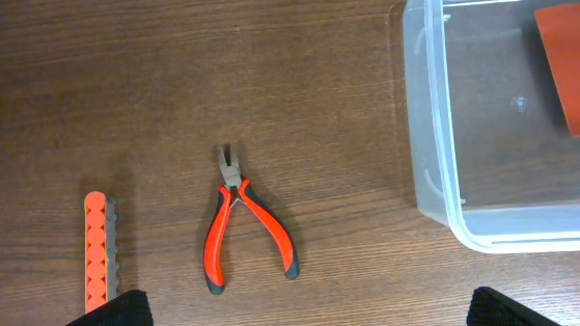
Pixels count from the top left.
How far into the scene is the container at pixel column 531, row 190, counting from the camera, in centimetres? Answer in a sentence.
Answer:
I'd estimate 25.9 cm.
You're trying to reach the container. Move left or right? Tell me briefly.
Answer:
Right, I think.
